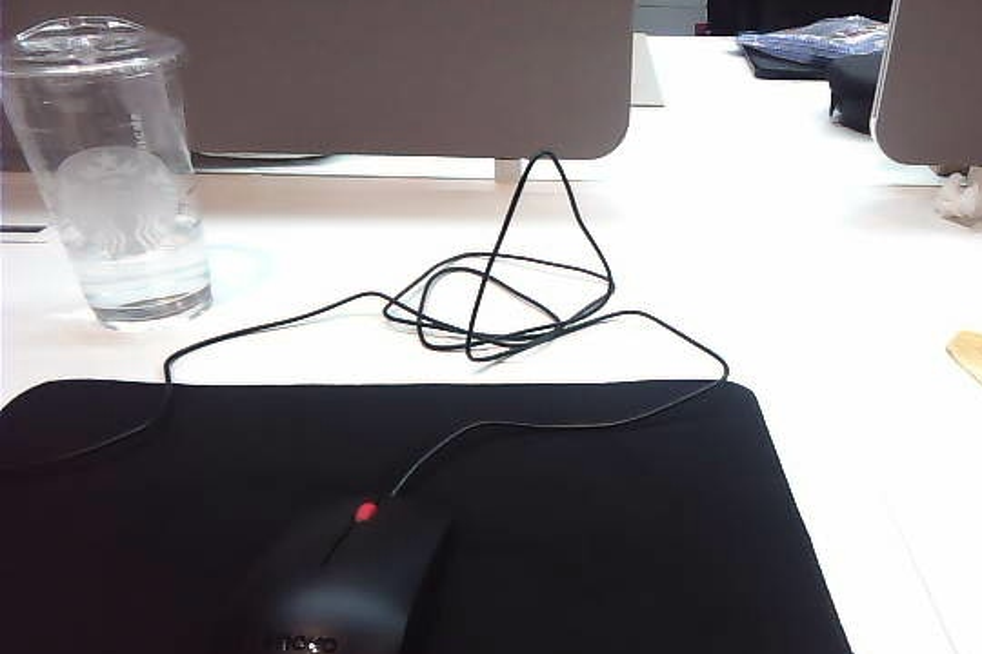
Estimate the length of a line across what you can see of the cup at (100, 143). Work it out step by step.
True size ≈ 16.5 cm
Edge pixels: (86, 17), (121, 328)
Size in pixels = sqrt((121 - 86)^2 + (328 - 17)^2) = 313 px
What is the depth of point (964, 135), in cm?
67.3
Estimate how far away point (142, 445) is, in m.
0.369
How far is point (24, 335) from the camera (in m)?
0.463
